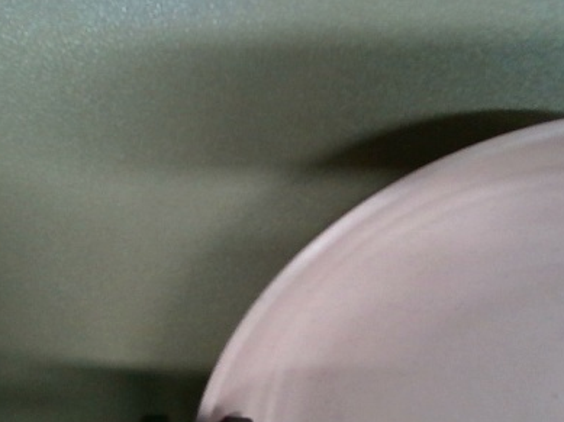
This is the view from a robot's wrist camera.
**Question:** Give me the depth of the point at (21,116).
**Answer:** 13.9 centimeters

**Question:** Measure the point at (293,380) to the point at (21,116), straight line.
**Answer:** 10.1 centimeters

**Question:** From the camera, how far is the point at (241,44)?
**Answer:** 13.7 centimeters

**Question:** The point at (524,190) and the point at (241,44): distance?
**Answer:** 7.7 centimeters

**Question:** Estimate the camera's range to the point at (524,190).
**Answer:** 14.2 centimeters

**Question:** What depth does the camera see the point at (195,360) at?
**Answer:** 15.8 centimeters

**Question:** From this vantage point, how far off is the point at (293,380)?
**Answer:** 15.5 centimeters

